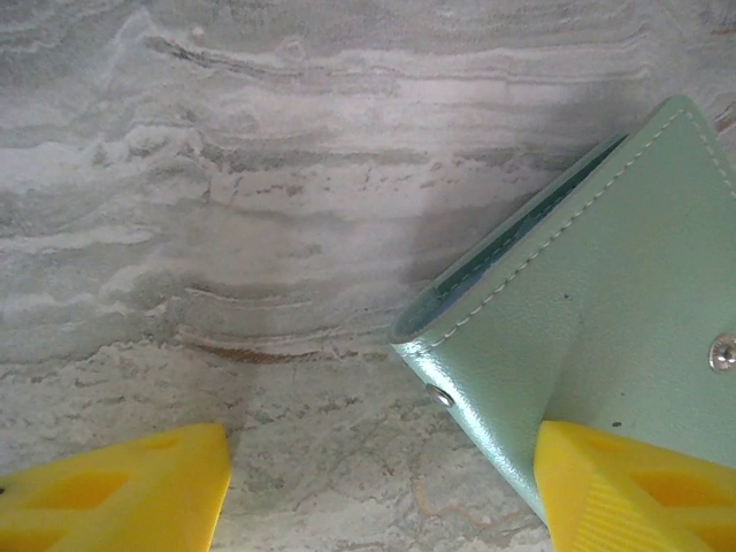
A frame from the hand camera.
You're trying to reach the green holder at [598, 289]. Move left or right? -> right
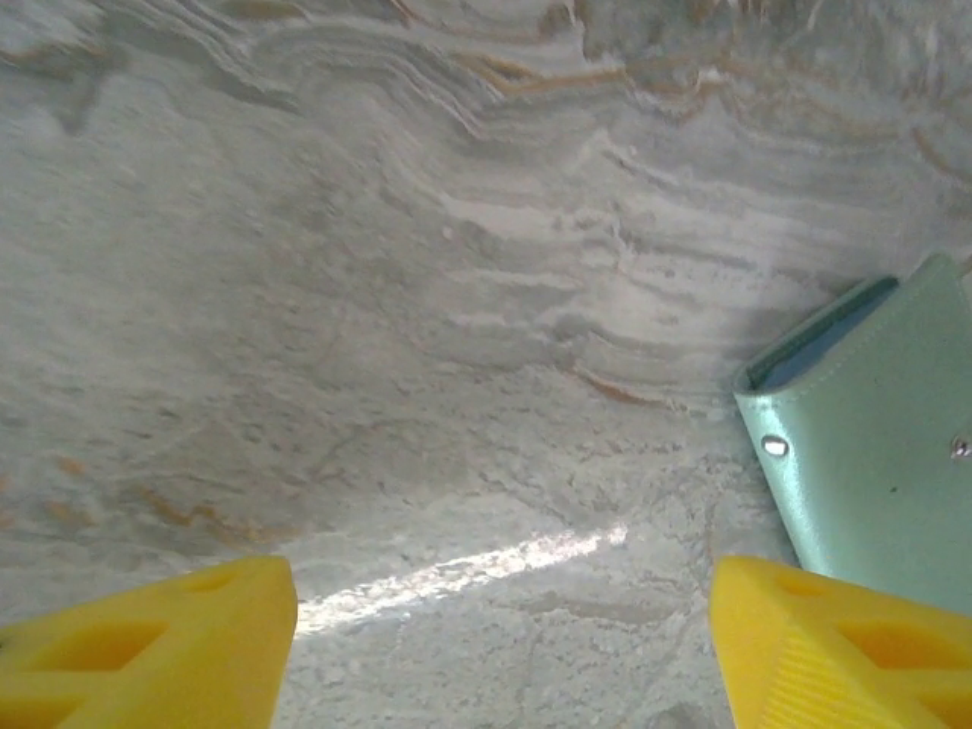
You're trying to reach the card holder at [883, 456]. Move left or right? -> right
